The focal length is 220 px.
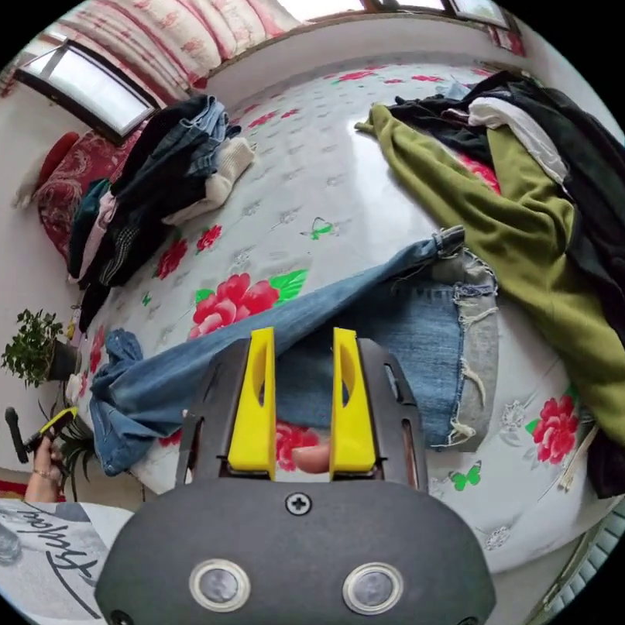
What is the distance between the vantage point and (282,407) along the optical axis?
21.9 cm

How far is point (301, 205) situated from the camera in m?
0.350

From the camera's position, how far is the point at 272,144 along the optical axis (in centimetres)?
52.1

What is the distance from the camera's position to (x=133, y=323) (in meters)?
0.458

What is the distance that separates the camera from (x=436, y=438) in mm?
153

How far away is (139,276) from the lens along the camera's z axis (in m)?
0.545

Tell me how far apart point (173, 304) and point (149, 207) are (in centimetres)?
27.8

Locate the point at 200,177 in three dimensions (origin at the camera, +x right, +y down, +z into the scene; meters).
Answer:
(-0.245, -0.315, 0.404)

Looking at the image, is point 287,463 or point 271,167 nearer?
point 287,463

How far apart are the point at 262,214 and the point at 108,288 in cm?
78.5

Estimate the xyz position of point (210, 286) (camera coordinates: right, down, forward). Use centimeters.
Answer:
(-18.2, -5.0, 36.0)

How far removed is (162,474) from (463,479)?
415 millimetres

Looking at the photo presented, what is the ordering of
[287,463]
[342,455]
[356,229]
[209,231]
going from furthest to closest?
[209,231], [356,229], [287,463], [342,455]

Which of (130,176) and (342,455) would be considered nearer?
(342,455)

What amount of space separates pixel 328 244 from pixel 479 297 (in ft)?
0.641

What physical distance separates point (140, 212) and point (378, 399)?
2.136 ft

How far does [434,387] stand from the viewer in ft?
0.558

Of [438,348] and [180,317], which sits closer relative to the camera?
[438,348]

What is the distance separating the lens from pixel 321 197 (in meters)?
0.341

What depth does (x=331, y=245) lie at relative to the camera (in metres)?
0.291

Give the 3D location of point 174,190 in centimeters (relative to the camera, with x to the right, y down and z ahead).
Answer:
(-30.8, -29.1, 39.8)

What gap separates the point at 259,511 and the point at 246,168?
666 millimetres

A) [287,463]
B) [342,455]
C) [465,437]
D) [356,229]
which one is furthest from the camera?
[356,229]
